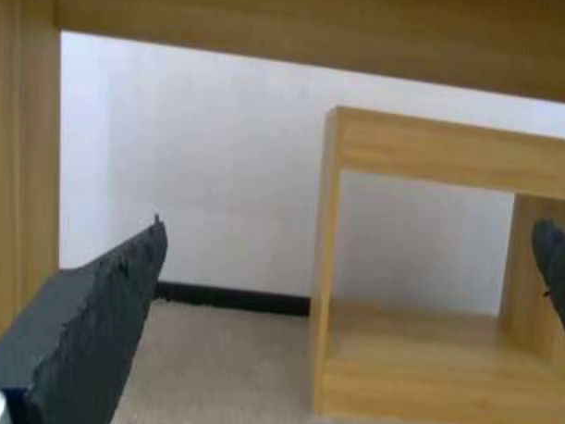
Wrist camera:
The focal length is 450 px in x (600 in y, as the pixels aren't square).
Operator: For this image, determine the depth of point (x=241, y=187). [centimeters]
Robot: I'd estimate 141.6cm.
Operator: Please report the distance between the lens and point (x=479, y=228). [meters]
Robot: 1.380m from the camera.
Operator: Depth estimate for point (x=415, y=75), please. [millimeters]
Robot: Approximately 1084mm.
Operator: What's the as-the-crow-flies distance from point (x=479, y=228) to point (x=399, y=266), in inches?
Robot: Somewhere around 10.7in.
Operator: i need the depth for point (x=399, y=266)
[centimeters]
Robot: Approximately 139.6cm.
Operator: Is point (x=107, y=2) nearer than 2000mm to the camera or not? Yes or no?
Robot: yes
